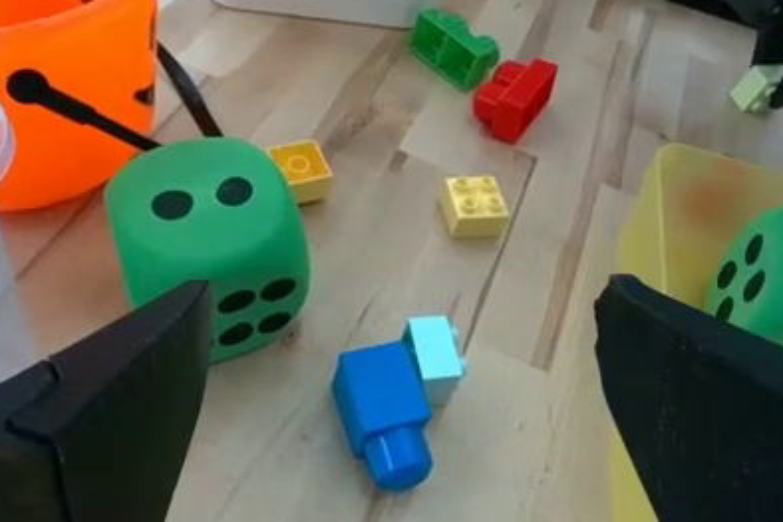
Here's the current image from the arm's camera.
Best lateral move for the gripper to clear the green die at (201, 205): right.
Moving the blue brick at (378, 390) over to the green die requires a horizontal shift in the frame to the left.
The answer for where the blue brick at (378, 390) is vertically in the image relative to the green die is down.
